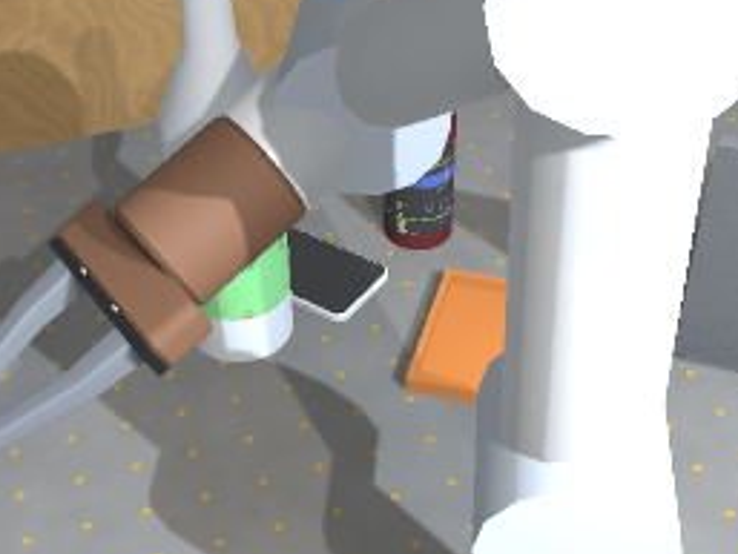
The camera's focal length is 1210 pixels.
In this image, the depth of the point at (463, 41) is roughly 43.2 cm.
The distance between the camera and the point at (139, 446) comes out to 79.7 cm.
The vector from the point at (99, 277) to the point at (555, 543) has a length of 24.5 cm.
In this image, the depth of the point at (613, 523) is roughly 48.9 cm.
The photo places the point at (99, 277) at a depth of 57.8 cm.
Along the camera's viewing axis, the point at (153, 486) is 77.2 cm out.
